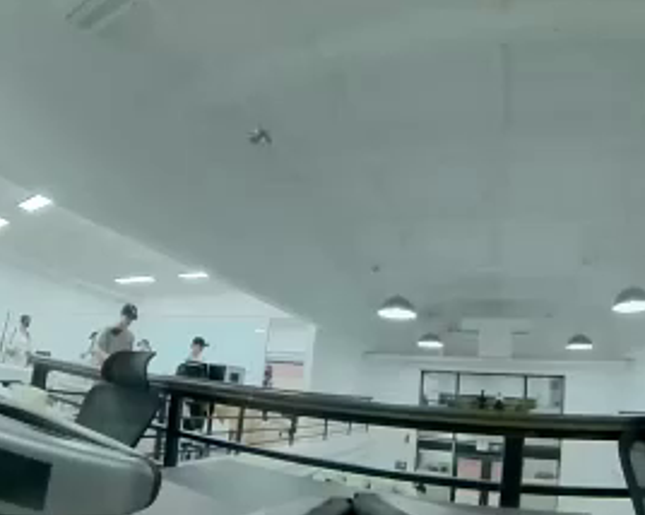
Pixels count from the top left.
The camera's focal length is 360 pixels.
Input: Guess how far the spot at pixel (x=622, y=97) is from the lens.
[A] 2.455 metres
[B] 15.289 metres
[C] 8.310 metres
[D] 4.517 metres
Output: [A] 2.455 metres
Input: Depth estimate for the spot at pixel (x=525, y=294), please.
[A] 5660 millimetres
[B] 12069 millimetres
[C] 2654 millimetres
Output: [A] 5660 millimetres
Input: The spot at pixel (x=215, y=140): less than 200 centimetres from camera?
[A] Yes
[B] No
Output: [B] No
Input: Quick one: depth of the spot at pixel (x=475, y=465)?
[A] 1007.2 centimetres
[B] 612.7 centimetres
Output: [B] 612.7 centimetres
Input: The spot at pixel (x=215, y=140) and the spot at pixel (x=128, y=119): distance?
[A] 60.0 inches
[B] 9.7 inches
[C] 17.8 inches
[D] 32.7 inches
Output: [D] 32.7 inches
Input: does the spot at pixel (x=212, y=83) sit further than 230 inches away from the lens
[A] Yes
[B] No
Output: [B] No
